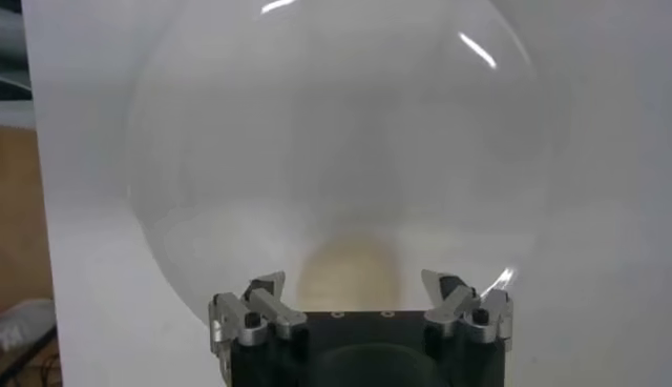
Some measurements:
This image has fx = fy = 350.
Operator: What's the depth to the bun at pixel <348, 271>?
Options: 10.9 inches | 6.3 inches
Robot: 10.9 inches
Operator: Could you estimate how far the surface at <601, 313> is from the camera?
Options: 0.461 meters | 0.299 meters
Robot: 0.299 meters
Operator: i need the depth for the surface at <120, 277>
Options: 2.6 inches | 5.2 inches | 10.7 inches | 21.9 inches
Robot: 10.7 inches
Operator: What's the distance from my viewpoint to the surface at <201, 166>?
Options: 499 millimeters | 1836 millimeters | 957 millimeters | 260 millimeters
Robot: 260 millimeters
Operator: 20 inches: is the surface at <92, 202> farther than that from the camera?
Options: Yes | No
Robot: No
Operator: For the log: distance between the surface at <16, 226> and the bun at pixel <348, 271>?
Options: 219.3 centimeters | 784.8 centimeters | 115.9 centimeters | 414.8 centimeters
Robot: 115.9 centimeters
